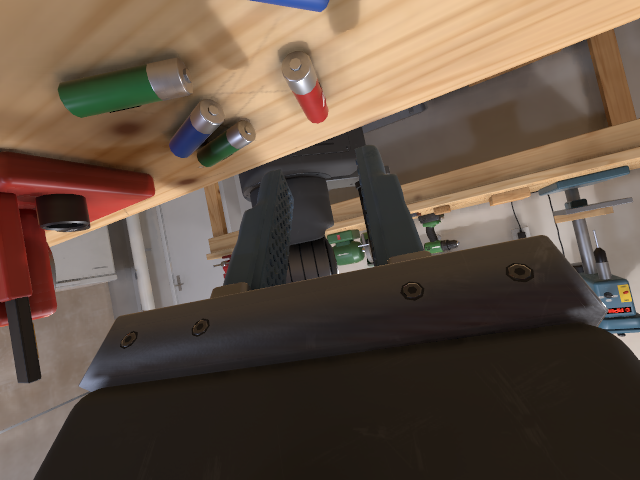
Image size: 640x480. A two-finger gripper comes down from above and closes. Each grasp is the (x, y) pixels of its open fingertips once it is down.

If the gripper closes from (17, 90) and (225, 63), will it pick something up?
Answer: Yes

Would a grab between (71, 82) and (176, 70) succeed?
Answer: No

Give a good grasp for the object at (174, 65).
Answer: [[35, 90], [212, 66]]

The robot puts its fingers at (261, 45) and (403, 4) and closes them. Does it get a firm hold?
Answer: No

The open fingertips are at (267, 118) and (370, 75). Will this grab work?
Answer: Yes

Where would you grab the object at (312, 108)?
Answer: [[275, 95], [342, 73]]

